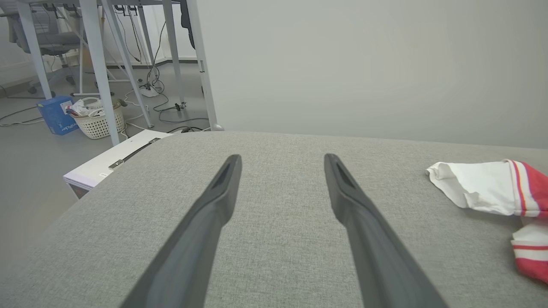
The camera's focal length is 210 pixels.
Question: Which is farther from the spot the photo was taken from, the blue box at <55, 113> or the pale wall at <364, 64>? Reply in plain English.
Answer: Of the blue box at <55, 113> and the pale wall at <364, 64>, the more remote from the camera is the blue box.

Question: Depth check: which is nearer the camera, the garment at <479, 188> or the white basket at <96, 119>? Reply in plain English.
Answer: Between the garment at <479, 188> and the white basket at <96, 119>, the one that comes first in depth is the garment.

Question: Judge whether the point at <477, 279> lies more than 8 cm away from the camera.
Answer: Yes.

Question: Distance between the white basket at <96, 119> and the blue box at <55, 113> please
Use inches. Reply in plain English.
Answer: The direct distance between the white basket at <96, 119> and the blue box at <55, 113> works out to 11.5 in.

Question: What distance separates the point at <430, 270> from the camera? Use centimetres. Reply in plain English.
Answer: From where the picture was taken, the point at <430, 270> is about 18.4 cm away.

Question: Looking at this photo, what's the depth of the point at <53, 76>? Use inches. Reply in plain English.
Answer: The distance between the lens and the point at <53, 76> is 71.7 in.

